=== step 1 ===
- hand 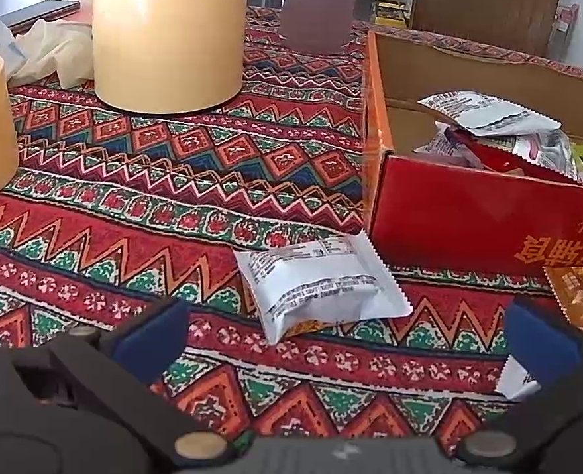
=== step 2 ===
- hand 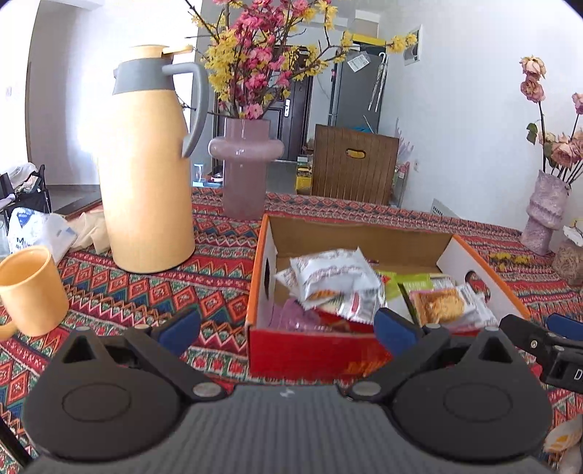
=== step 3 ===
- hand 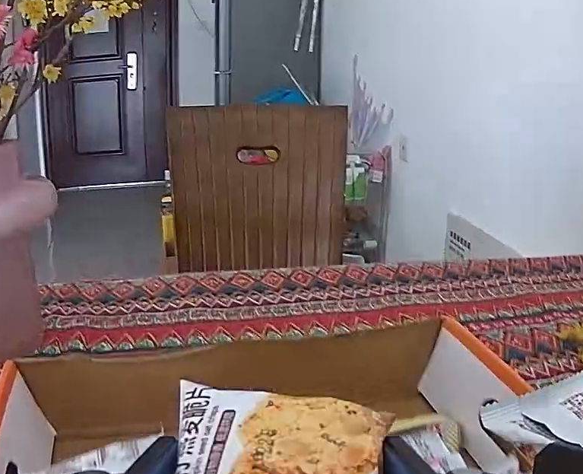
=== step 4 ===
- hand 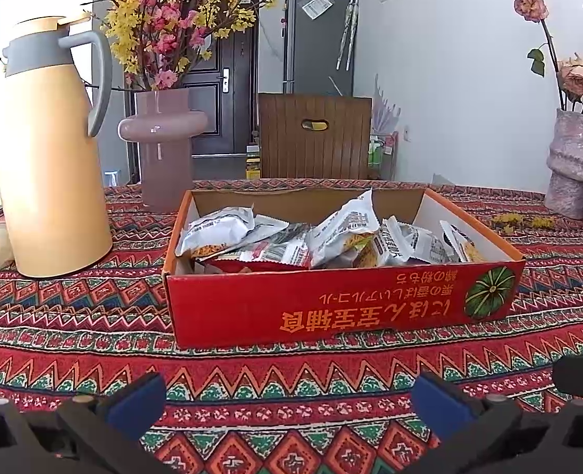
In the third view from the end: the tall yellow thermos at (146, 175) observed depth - 295 mm
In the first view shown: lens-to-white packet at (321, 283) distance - 221 mm
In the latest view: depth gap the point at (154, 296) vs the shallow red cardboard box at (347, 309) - 65 mm
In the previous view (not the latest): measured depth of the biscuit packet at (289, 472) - 121 mm
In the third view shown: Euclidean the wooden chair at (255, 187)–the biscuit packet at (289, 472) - 1125 mm
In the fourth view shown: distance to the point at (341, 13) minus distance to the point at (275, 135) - 1490 mm
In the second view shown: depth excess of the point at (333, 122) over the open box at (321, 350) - 2636 mm
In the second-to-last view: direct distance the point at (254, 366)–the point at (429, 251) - 1518 mm
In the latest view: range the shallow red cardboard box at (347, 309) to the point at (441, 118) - 1587 mm
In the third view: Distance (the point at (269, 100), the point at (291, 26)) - 436 mm
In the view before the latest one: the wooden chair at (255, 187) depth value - 1231 mm
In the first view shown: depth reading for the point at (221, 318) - 234 mm
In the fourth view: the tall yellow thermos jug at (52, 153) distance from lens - 362 mm
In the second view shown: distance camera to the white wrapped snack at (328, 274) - 226 mm
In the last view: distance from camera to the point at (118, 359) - 282 mm
